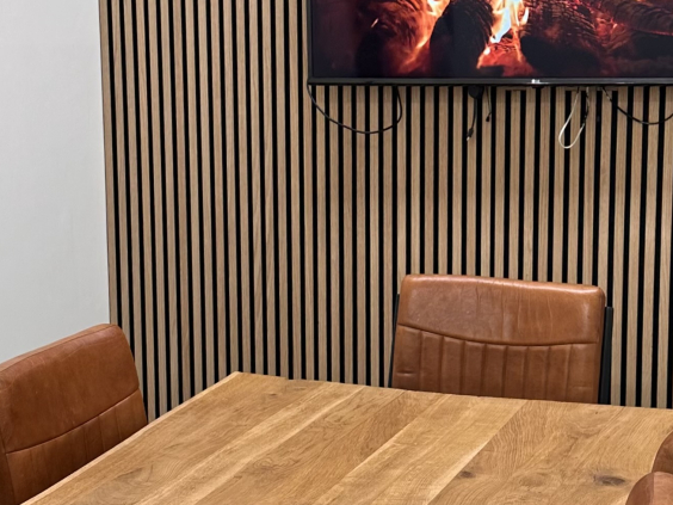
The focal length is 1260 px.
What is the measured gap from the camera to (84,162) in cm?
448

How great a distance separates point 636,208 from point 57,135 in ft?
6.39

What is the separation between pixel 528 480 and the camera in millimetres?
2338

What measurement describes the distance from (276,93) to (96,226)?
2.84 feet

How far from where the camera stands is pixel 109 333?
2872 millimetres

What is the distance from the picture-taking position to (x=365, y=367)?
14.3 ft

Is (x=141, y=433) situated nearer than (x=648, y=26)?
Yes

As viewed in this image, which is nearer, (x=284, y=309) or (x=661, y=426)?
(x=661, y=426)

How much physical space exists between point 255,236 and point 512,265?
3.00 feet

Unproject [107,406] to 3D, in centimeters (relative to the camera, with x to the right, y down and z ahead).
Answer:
(-51, 34, 282)

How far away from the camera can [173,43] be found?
435cm

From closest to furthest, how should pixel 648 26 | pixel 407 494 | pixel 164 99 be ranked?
1. pixel 407 494
2. pixel 648 26
3. pixel 164 99

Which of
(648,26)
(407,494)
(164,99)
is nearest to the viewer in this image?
(407,494)

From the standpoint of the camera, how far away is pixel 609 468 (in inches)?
94.3

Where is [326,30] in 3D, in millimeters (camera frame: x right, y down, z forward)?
(-32, -712, 4040)

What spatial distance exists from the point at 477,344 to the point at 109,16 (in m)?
1.96

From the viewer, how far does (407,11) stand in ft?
12.8

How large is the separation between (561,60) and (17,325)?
1.96 m

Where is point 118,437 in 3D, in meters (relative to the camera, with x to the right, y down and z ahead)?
(-0.49, 0.42, 2.86)

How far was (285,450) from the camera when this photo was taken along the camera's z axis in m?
2.54

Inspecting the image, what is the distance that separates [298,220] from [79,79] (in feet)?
3.01

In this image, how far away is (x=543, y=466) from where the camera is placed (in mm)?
2420

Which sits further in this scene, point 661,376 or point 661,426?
point 661,376
